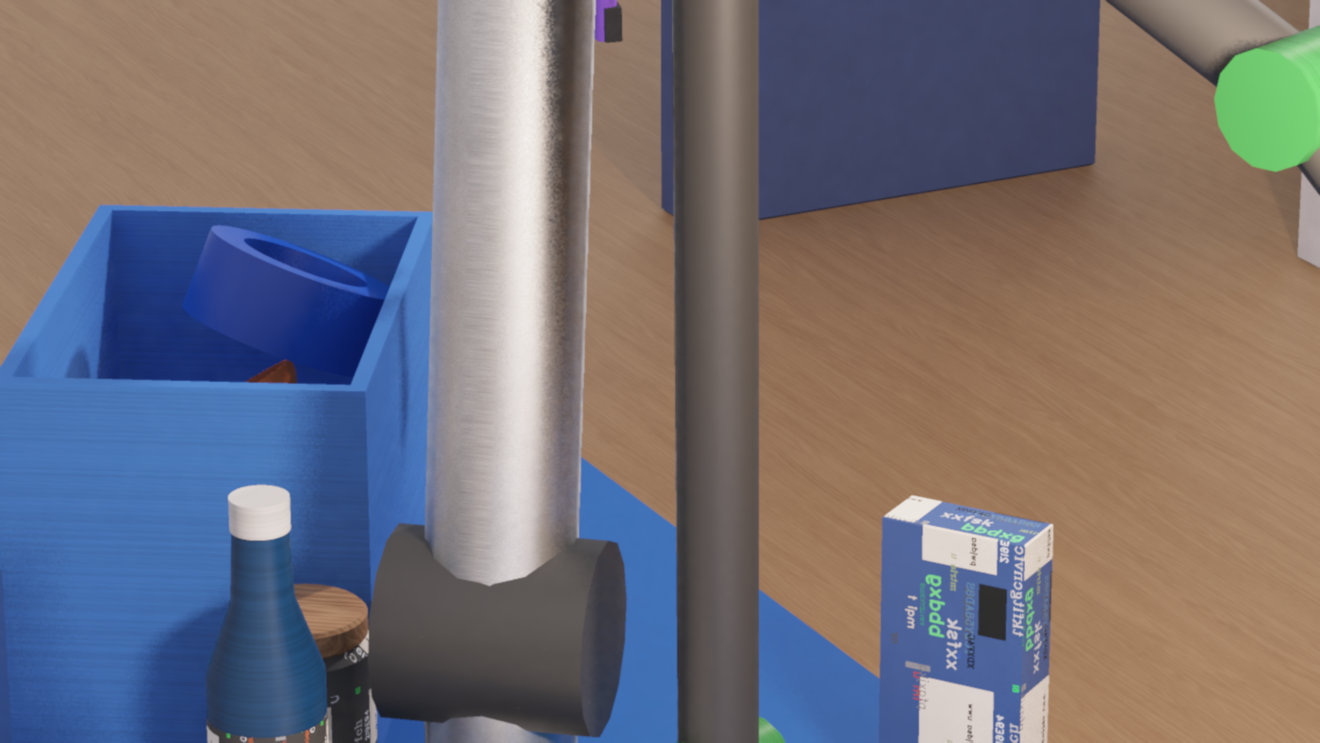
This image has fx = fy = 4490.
camera depth of the spot at pixel (x=552, y=173): 2.2 meters
lens-to-bottle at (x=264, y=635) distance: 2.2 meters
depth of the spot at pixel (x=69, y=652): 2.4 meters
deeper of the spot at pixel (x=204, y=368) and the spot at pixel (x=560, y=638): the spot at pixel (x=204, y=368)
the spot at pixel (x=1011, y=591) depth estimate: 2.3 meters
